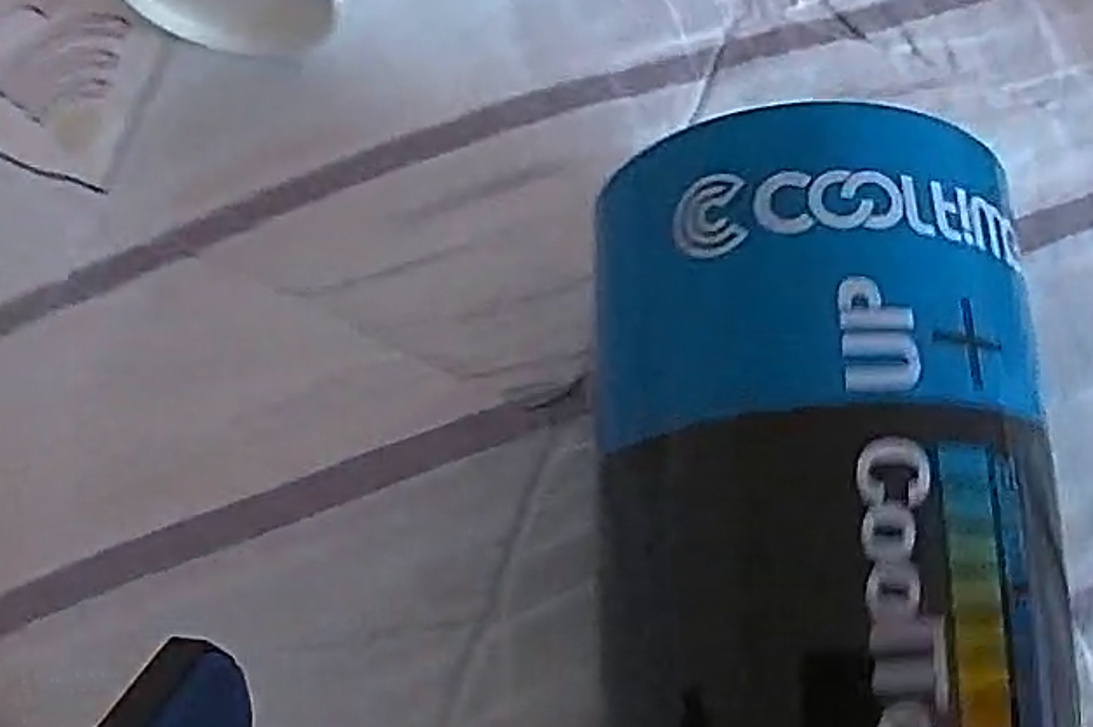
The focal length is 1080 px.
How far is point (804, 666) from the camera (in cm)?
11.2
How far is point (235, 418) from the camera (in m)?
0.18
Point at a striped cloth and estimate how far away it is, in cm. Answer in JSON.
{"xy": [230, 352], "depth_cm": 18.7}
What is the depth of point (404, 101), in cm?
20.8
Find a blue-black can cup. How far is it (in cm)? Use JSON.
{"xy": [839, 642], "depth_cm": 11.2}
